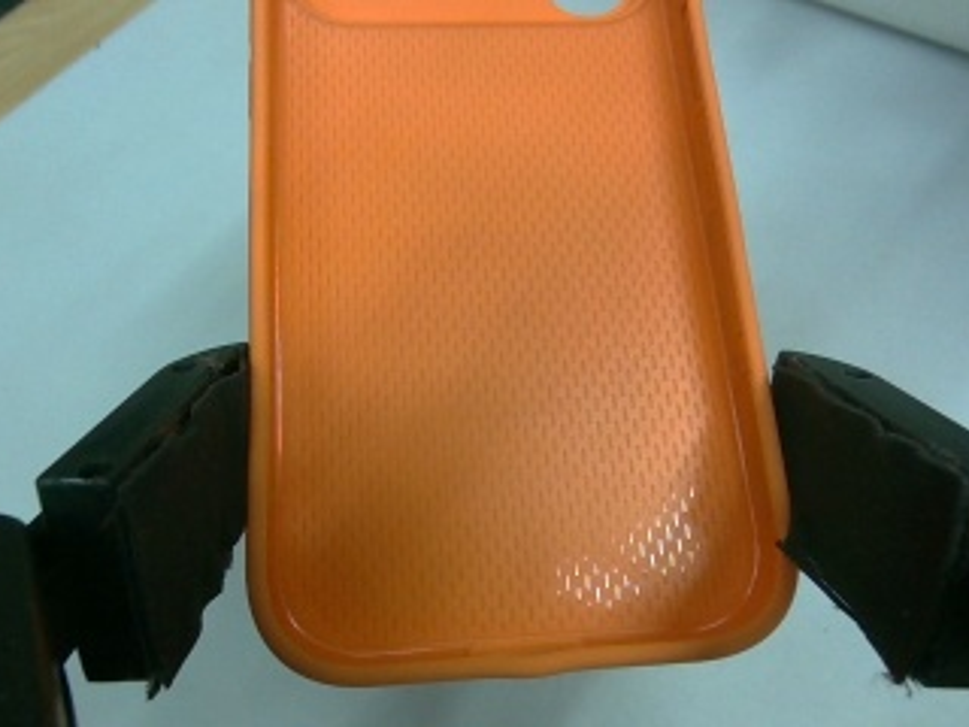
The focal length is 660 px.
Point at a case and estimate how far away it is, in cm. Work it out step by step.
Pixel: (504, 304)
Endpoints: (252, 343), (758, 343)
Apparent size = 758 - 252 = 506 px
True size ≈ 6.9 cm
Depth = focal length * true size / apparent size = 660 * 6.9 / 506 = 9.0 cm
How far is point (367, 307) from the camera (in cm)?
9.7
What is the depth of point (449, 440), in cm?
9.3
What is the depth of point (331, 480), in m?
0.090
